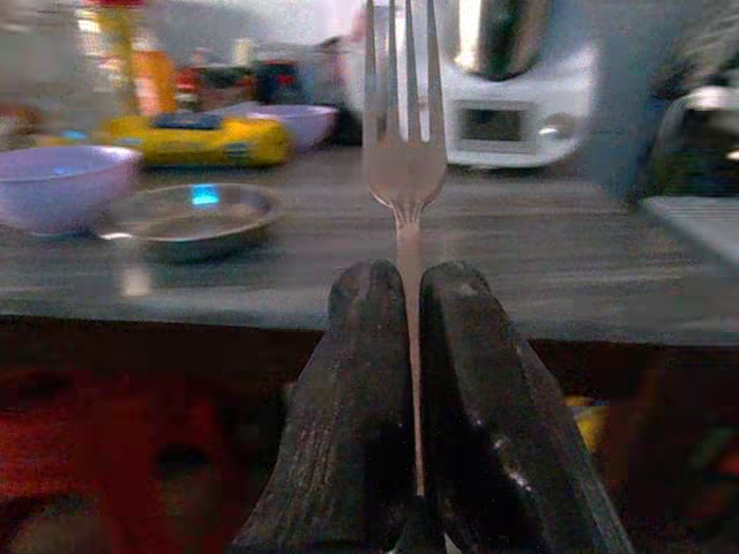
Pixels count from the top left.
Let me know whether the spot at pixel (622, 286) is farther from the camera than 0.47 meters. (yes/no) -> No.
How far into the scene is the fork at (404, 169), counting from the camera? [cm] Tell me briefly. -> Looking through the camera, the fork at (404, 169) is about 12.0 centimeters away.
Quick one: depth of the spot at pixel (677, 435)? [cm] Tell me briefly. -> From the viewpoint of this photo, the spot at pixel (677, 435) is 37.7 centimeters away.
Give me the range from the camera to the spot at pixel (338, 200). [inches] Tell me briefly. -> The range from the camera to the spot at pixel (338, 200) is 20.9 inches.
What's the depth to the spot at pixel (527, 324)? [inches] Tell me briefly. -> Looking through the camera, the spot at pixel (527, 324) is about 12.3 inches away.
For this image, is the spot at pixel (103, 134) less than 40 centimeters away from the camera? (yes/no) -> No.
